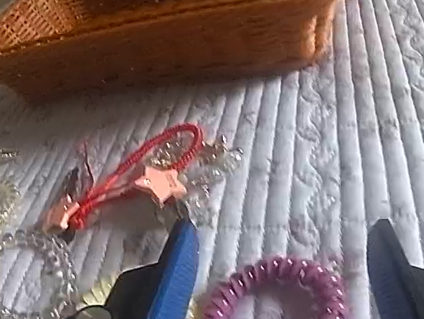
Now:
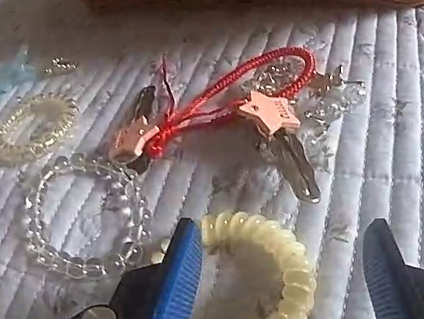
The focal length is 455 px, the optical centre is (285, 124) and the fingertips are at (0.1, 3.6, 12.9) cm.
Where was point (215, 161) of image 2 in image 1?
[124, 228]
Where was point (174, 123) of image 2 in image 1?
[92, 198]
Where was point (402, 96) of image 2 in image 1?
[276, 156]
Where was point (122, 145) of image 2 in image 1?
[52, 221]
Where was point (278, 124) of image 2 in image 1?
[167, 193]
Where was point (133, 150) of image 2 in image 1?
[60, 224]
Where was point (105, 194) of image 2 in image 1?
[43, 262]
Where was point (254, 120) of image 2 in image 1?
[148, 192]
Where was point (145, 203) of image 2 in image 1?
[72, 266]
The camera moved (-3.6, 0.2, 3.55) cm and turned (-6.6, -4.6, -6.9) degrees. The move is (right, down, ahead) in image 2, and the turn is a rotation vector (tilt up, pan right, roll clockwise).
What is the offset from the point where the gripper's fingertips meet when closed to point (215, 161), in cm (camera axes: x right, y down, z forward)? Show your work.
In image 1: (124, 228)
Lens distortion: too large to triangulate
Depth ≈ 17.9 cm
Right of the camera = (x - centre x) · depth / focal length = (215 - 285) · 17.9 / 455 = -2.8 cm
Down from the camera = (y - centre y) · depth / focal length = (161 - 124) · 17.9 / 455 = 1.5 cm
Offset = (right, down, depth) - fingertips = (-2.8, 1.5, 17.9) - (0.1, 3.6, 12.9) = (-2.9, -2.1, 5.0) cm
Between the fingers? no
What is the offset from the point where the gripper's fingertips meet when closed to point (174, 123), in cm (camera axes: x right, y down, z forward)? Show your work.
In image 1: (92, 198)
Lens distortion: too large to triangulate
Depth ≈ 18.7 cm
Right of the camera = (x - centre x) · depth / focal length = (174 - 285) · 18.7 / 455 = -4.6 cm
Down from the camera = (y - centre y) · depth / focal length = (123 - 124) · 18.7 / 455 = 0.0 cm
Offset = (right, down, depth) - fingertips = (-4.6, 0.0, 18.7) - (0.1, 3.6, 12.9) = (-4.7, -3.6, 5.8) cm
Between the fingers? no
